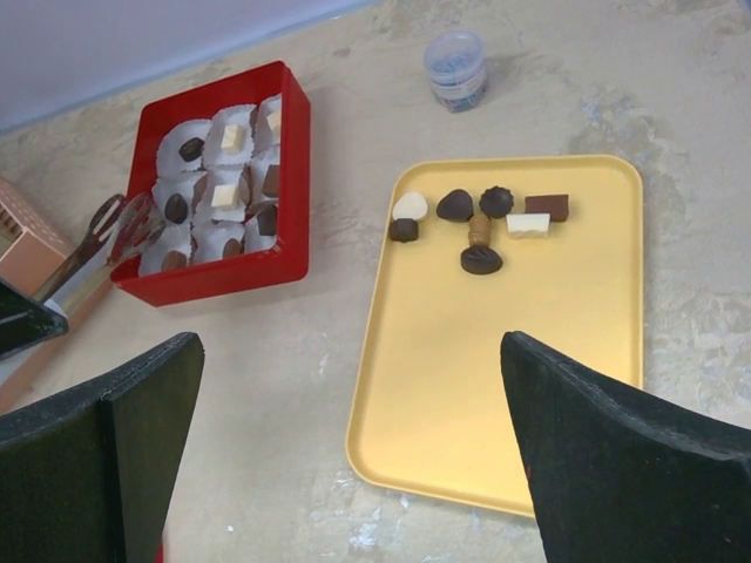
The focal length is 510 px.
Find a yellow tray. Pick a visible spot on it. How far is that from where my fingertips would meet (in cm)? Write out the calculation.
Where the fingertips would meet: pixel (350, 342), depth ~ 15.0 cm
Yellow tray: pixel (431, 436), depth ~ 41.5 cm
Forward = object depth - fingertip depth = 41.5 - 15.0 = 26.5 cm
Right of the fingertips ~ 6.3 cm
Down from the fingertips ~ 10.4 cm
Total distance = sqrt(forward**2 + right**2 + down**2) = sqrt(26.5**2 + 6.3**2 + 10.4**2) = 29.2 cm
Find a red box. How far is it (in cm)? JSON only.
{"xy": [275, 266], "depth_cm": 49.2}
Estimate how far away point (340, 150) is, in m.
0.57
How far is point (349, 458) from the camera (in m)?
0.42
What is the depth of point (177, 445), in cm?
12.9
